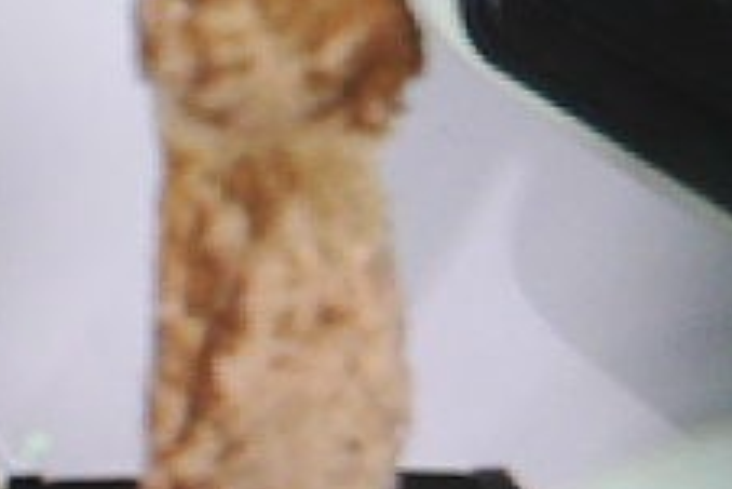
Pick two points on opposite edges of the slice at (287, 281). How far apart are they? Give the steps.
Real size ≈ 1.4 cm
Endpoints: (157, 281), (396, 281)
Size in pixels = 396 - 157 = 239 px
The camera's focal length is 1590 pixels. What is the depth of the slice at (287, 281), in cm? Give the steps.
Depth = focal length × real size / size in pixels = 1590 × 1.4 / 239 = 9.3 cm
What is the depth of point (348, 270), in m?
0.092
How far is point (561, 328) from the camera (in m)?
0.343
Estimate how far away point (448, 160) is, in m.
0.379
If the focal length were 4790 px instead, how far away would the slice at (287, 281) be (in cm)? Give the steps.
Depth = focal length × real size / size in pixels = 4790 × 1.4 / 239 = 28.1 cm
